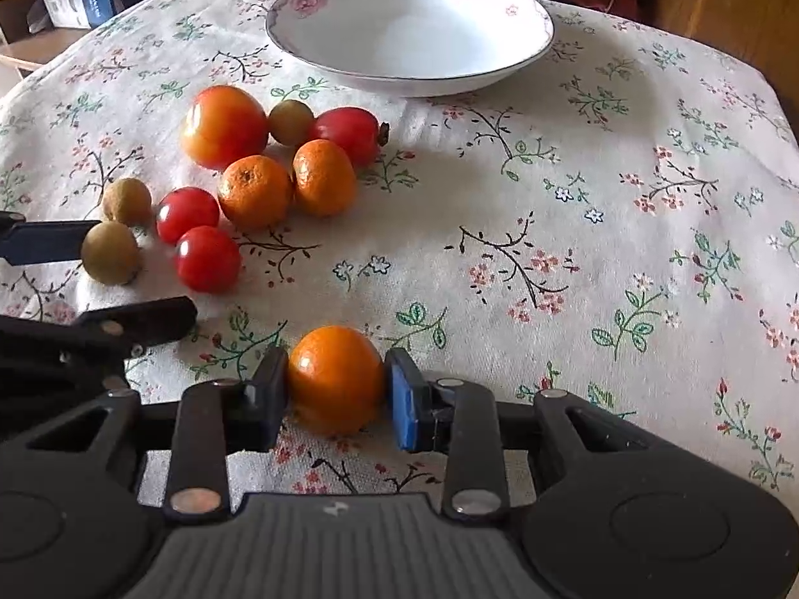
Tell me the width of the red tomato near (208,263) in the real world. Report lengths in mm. approx. 27 mm
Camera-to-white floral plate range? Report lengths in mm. approx. 314 mm
